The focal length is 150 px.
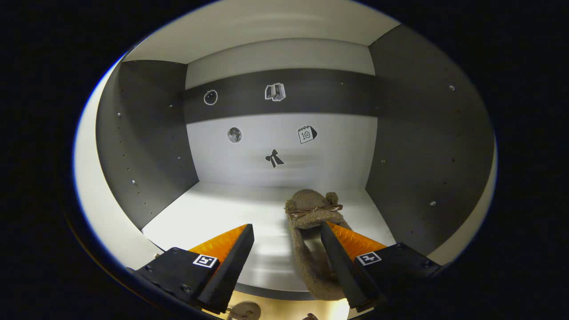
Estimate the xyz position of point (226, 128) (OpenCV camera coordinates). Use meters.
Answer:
(-0.144, -0.096, 0.312)

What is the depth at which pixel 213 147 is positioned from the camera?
1.104 feet

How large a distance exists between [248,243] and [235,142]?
26.6 centimetres

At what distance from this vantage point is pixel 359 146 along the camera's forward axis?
0.290 metres

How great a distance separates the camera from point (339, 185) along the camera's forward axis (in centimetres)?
33.5

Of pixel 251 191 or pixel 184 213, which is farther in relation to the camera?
pixel 251 191

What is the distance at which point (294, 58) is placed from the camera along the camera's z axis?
0.230 meters

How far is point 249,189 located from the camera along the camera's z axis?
13.97 inches

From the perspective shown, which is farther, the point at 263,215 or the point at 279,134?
the point at 279,134

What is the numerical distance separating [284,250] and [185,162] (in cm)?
35.7

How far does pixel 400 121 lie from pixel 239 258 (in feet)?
0.980

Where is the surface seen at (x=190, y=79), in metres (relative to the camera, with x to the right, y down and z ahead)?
(-0.274, -0.275, 0.263)

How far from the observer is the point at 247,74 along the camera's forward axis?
256 mm

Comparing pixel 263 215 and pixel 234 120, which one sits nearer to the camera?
pixel 263 215

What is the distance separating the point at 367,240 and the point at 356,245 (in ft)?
0.042

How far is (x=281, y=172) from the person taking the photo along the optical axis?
0.340 meters

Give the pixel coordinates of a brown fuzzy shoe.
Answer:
[311,213]

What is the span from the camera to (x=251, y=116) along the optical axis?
295 millimetres
